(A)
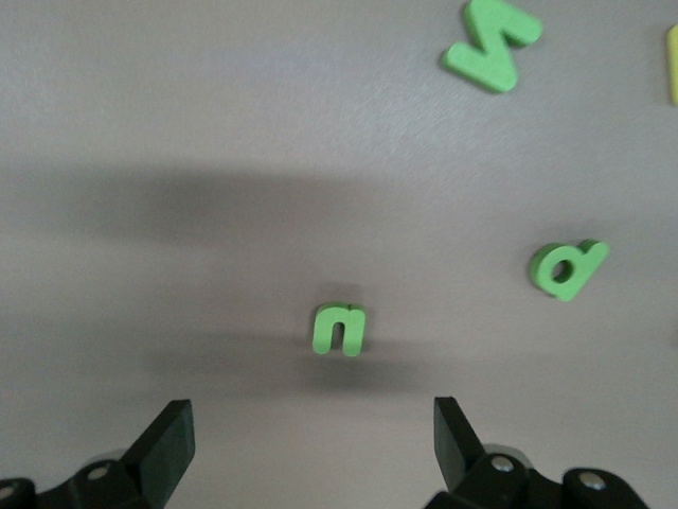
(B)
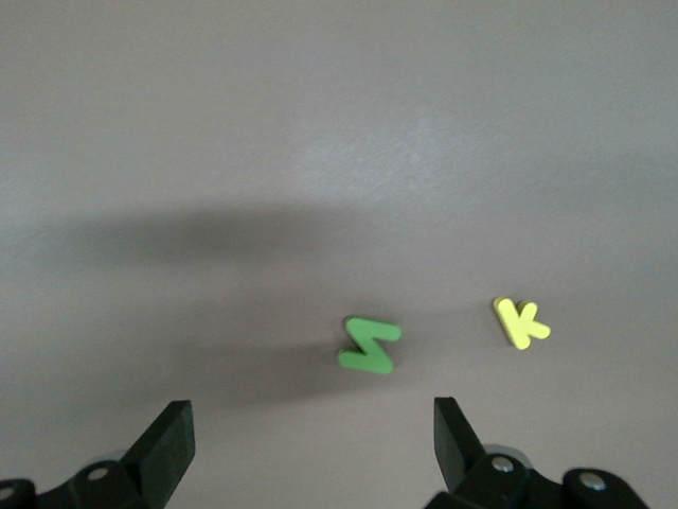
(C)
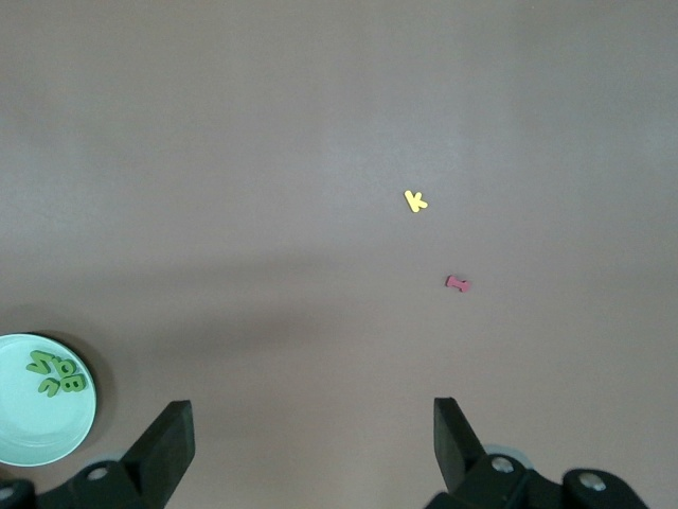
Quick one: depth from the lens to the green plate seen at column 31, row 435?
24.0 in
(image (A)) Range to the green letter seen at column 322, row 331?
7.5 in
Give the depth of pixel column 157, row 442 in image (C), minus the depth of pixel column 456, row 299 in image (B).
-4.8 in
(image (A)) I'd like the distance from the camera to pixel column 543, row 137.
7.2 in
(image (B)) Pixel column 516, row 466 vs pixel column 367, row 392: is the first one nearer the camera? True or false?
True
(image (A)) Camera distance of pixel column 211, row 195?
7.1 in
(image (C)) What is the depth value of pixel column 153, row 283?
23.4 in
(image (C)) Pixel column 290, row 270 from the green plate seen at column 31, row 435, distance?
18.2 in
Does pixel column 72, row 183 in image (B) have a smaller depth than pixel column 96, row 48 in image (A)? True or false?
False
